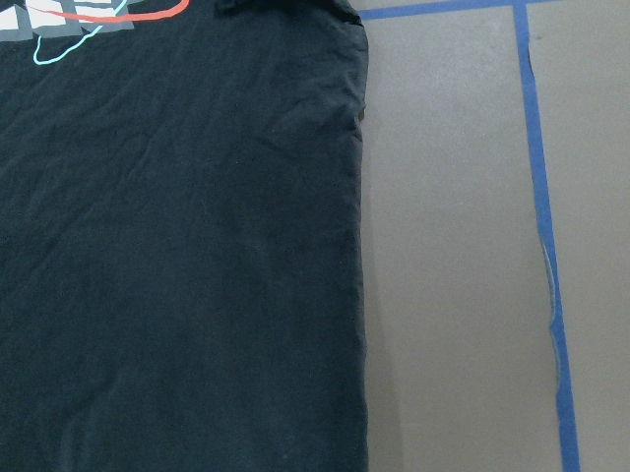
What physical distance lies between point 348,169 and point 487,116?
0.361 feet

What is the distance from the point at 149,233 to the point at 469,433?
266mm

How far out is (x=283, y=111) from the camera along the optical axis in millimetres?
364

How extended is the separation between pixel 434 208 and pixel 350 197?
0.060m

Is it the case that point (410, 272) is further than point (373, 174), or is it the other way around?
point (373, 174)

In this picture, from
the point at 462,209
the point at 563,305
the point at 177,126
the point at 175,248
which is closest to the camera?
the point at 563,305

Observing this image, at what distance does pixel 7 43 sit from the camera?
422mm

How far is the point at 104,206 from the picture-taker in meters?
0.364

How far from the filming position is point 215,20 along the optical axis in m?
0.397

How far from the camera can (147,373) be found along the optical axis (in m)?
0.322

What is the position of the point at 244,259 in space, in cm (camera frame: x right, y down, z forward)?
(-5.3, 1.8, 33.5)

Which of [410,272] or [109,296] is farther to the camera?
[109,296]

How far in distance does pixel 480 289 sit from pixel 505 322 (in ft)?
0.084

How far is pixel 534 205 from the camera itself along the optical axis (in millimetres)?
315

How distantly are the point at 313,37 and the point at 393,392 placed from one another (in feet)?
0.929

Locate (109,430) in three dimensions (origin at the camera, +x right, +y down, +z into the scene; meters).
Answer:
(-0.143, 0.136, 0.315)

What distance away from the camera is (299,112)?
1.185 ft

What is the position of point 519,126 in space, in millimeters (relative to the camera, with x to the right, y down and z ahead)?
(148, -79, 332)

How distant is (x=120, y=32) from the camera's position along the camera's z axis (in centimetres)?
40.8

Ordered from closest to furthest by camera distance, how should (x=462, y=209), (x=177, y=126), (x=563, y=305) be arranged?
(x=563, y=305)
(x=462, y=209)
(x=177, y=126)

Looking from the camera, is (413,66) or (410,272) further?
(413,66)

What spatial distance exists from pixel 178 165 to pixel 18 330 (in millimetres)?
175

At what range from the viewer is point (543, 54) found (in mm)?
344
